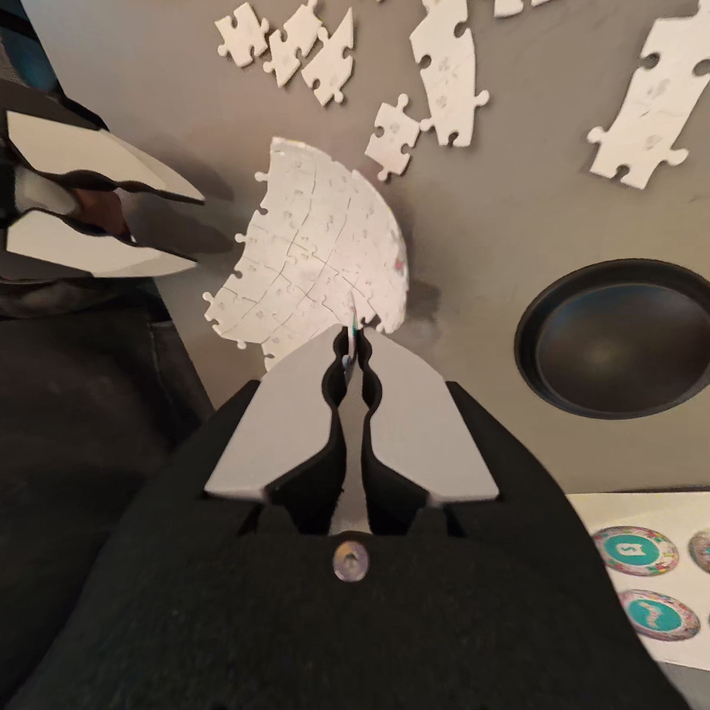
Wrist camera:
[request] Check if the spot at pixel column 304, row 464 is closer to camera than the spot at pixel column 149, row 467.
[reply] yes
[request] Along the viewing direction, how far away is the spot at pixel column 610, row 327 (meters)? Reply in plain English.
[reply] About 0.152 meters.
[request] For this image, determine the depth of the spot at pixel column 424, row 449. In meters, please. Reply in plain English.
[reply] It's 0.073 meters away.
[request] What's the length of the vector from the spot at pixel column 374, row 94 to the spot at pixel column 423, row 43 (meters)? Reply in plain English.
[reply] Best guess: 0.032 meters.
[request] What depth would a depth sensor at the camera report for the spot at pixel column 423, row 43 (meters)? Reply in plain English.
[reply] Depth: 0.151 meters.
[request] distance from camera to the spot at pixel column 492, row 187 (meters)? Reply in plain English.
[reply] Approximately 0.164 meters.
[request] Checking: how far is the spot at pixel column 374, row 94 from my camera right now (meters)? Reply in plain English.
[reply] It's 0.172 meters away.
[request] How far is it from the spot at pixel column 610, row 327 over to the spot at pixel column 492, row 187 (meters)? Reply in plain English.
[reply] I'd say 0.096 meters.
